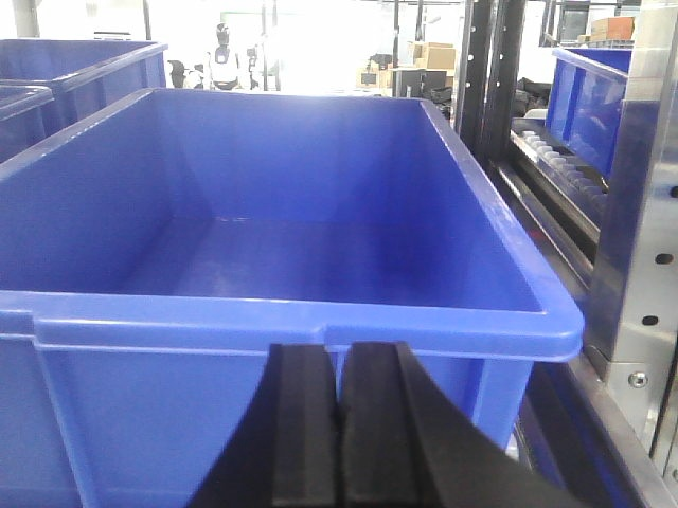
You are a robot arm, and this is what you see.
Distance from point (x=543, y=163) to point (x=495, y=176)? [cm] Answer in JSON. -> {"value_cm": 9.6}
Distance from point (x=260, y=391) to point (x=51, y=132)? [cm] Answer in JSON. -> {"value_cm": 65.3}
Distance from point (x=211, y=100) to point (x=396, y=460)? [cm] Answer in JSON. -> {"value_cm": 61.7}
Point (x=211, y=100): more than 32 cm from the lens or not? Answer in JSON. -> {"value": true}
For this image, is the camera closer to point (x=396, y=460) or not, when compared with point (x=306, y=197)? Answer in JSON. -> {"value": true}
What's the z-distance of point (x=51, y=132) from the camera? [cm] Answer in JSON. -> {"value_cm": 63.7}
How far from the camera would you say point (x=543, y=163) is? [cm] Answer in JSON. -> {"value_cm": 90.2}
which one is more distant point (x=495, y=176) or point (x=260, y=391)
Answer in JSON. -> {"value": "point (x=495, y=176)"}
